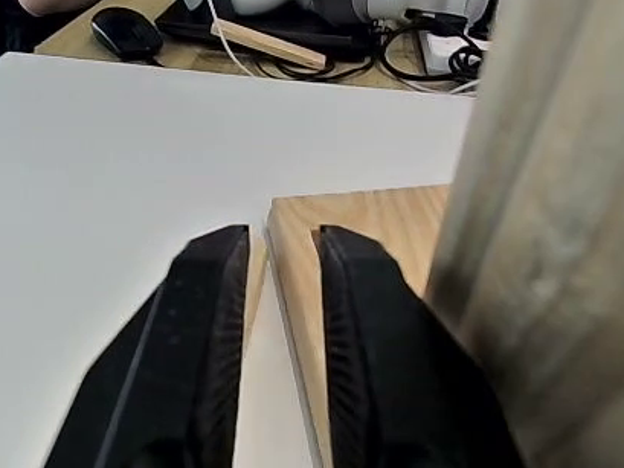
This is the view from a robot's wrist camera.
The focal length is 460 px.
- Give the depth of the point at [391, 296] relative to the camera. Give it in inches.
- It's 2.8 inches away.
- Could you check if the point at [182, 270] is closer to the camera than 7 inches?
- Yes.
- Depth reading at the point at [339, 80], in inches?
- 20.5 inches, roughly.
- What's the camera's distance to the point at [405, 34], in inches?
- Close to 23.1 inches.
